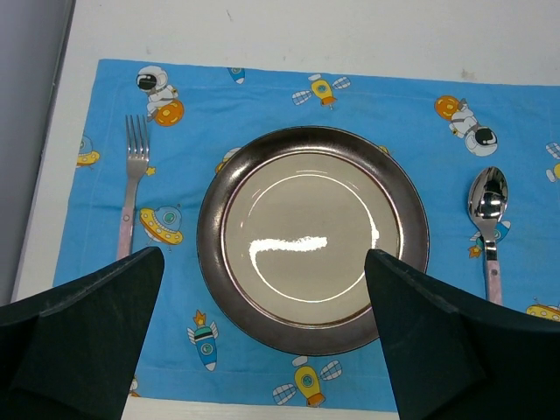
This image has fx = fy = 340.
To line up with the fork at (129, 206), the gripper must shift left.
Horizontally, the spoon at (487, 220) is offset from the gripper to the right.
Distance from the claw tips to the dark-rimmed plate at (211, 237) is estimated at 18.9 cm.
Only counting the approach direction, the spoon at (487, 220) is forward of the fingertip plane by 13.7 cm.
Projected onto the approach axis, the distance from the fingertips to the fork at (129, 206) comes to 15.4 cm.
